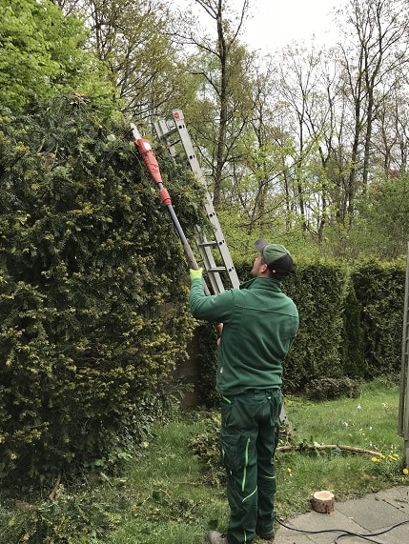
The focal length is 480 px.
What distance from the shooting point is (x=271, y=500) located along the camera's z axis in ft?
11.1

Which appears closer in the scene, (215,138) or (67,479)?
(67,479)

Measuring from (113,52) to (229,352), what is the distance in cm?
1100

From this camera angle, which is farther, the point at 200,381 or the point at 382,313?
the point at 382,313

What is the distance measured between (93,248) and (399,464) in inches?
138

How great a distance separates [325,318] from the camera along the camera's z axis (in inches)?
333

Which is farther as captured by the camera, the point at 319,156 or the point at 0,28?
the point at 319,156

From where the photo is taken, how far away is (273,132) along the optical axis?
20999mm

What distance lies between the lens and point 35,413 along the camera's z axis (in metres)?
3.60

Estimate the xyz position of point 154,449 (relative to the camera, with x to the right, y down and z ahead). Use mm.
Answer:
(-517, 1848, 4978)

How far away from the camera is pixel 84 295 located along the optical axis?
3.68 meters

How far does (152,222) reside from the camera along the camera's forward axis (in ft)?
13.3

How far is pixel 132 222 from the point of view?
391 centimetres

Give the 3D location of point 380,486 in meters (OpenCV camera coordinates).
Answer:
(1.59, 1.93, 4.31)

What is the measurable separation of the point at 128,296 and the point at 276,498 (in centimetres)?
210

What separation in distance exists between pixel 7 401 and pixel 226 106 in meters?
12.1

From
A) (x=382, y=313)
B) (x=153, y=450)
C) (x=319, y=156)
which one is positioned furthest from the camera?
(x=319, y=156)

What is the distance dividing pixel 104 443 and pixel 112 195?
2263 millimetres

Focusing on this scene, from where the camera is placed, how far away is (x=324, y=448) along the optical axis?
498 centimetres

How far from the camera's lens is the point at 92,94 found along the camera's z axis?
767 cm

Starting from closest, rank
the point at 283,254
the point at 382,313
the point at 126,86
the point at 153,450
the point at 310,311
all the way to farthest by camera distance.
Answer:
the point at 283,254
the point at 153,450
the point at 310,311
the point at 382,313
the point at 126,86

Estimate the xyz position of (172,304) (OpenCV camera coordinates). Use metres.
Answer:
(-0.30, 0.30, 4.43)

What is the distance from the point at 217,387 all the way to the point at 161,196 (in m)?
1.60
